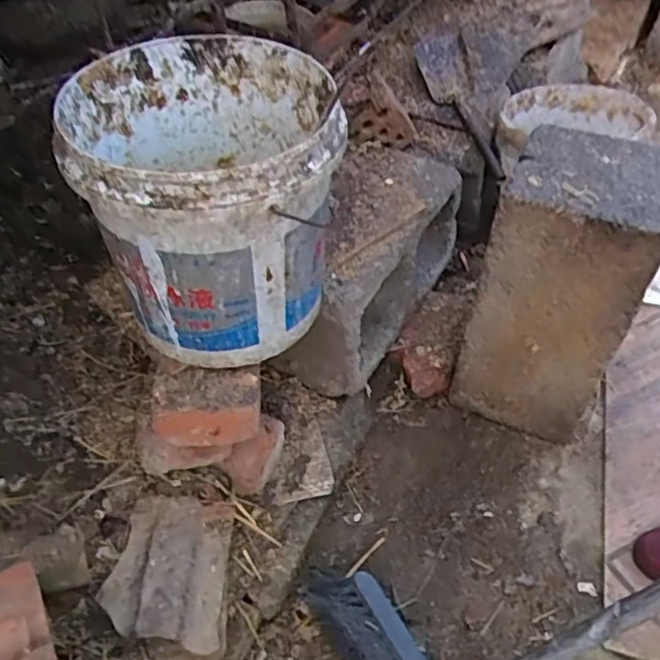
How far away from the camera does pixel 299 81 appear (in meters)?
0.642

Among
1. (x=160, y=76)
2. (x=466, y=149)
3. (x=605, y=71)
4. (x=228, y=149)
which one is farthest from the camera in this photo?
(x=605, y=71)

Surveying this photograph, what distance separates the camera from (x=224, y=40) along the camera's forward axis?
64.2 centimetres

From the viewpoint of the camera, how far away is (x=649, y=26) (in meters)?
1.640

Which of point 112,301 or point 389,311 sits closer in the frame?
point 112,301

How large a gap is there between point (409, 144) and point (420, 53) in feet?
0.566

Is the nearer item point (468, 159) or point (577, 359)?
point (577, 359)

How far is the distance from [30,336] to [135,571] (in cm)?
40.3

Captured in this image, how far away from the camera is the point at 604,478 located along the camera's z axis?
84.2cm

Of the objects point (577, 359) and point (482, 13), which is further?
point (482, 13)

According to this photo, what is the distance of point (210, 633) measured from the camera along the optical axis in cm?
62.0

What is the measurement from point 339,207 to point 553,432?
44.0 cm

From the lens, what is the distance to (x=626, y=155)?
2.380 ft

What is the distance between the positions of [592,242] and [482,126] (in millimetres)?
454

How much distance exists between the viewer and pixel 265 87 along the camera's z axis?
2.211 feet

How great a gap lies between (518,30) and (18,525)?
3.748 ft

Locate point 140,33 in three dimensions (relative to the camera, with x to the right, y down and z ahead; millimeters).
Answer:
(-205, -320, 670)

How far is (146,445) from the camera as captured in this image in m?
0.699

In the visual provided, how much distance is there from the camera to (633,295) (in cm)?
68.3

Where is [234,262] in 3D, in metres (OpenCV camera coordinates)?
(-0.087, -0.062, 0.566)

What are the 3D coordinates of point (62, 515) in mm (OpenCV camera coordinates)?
(-296, 206, 688)

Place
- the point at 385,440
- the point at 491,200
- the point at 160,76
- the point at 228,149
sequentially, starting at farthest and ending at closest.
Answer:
1. the point at 491,200
2. the point at 385,440
3. the point at 228,149
4. the point at 160,76

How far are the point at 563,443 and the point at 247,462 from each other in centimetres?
46.1
